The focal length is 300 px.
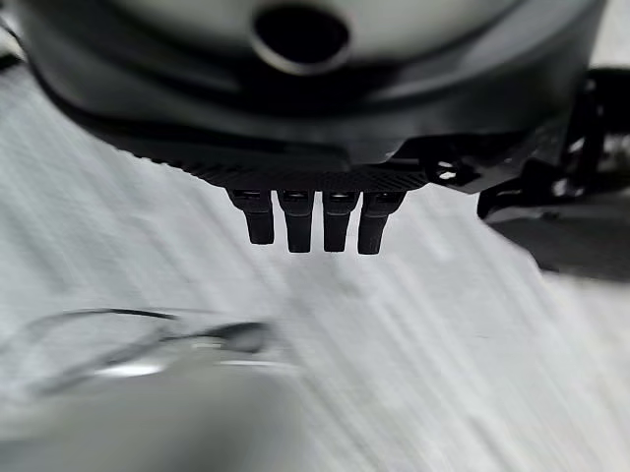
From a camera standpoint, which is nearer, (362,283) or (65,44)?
(65,44)

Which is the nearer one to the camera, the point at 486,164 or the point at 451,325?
the point at 486,164

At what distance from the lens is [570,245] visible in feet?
0.298

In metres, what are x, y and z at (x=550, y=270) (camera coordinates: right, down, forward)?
(0.083, 0.009, 0.112)

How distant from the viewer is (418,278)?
72.9cm

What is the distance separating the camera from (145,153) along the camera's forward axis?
0.070 meters

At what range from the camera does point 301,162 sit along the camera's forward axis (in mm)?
72

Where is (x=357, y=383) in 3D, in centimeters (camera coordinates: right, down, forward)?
(7.1, 33.6, 73.6)

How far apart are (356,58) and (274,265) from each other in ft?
2.103

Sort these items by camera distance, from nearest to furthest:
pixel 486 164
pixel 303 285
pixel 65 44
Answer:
pixel 65 44
pixel 486 164
pixel 303 285

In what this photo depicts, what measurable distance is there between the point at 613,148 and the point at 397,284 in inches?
26.43

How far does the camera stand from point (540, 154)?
0.074 m

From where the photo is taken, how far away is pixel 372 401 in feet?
2.446

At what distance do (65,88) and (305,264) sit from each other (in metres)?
0.632

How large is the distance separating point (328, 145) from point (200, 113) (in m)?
0.026

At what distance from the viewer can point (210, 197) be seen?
65.1cm

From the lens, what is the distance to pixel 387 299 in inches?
28.53

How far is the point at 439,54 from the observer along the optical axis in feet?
0.160

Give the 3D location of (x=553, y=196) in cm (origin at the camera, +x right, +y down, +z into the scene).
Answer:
(5.9, -1.4, 7.8)

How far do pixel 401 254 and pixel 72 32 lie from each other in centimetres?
70.4

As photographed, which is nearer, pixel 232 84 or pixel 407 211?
pixel 232 84

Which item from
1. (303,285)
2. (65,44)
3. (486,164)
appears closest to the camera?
(65,44)

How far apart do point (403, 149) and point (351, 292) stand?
65.2cm
